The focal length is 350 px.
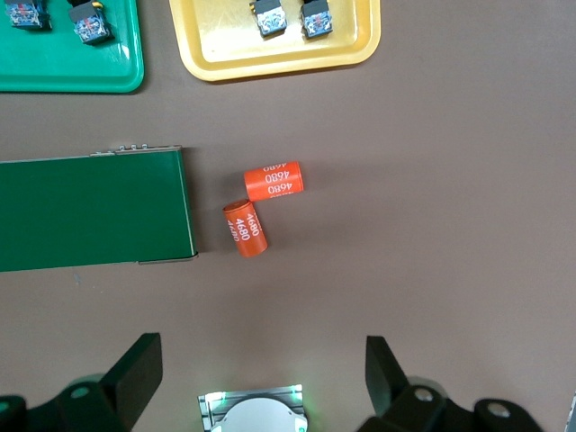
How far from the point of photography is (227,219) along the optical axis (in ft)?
1.695

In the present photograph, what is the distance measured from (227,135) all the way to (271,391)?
0.482m

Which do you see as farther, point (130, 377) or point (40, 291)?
point (40, 291)

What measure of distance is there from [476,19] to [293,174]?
0.334m

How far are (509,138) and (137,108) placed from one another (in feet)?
1.841

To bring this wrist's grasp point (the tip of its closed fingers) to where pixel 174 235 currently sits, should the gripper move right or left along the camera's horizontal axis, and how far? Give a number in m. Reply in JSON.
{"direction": "left", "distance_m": 0.151}

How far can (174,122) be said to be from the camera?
19.71 inches

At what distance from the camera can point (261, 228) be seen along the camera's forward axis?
0.540 meters

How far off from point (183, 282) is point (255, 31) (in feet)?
1.306

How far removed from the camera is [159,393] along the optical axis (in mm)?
649

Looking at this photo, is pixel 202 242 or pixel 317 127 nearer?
pixel 317 127

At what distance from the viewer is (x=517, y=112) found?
52.5 cm

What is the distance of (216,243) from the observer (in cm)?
56.2

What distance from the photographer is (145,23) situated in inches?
18.08

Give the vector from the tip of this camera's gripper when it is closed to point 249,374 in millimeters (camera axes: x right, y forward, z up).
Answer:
(-65, 483, -234)

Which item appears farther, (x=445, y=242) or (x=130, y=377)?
(x=445, y=242)

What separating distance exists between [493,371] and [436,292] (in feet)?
0.754

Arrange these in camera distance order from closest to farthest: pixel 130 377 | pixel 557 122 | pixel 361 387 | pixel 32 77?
pixel 130 377, pixel 32 77, pixel 557 122, pixel 361 387

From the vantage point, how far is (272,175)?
0.500 metres

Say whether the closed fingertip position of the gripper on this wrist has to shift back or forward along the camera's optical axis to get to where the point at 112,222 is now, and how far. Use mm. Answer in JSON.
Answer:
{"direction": "forward", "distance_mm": 306}

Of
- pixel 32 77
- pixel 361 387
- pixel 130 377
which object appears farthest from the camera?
pixel 361 387

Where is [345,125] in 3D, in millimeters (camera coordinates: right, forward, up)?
(81, 516, 136)

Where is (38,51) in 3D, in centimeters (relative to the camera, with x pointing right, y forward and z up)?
(-33.7, 46.1, 22.2)

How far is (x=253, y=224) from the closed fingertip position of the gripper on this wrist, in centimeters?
36.2

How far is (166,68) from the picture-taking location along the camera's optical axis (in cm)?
47.8

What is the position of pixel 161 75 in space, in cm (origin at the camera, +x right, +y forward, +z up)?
(-17.8, 48.0, 19.7)

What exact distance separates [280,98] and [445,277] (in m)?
0.411
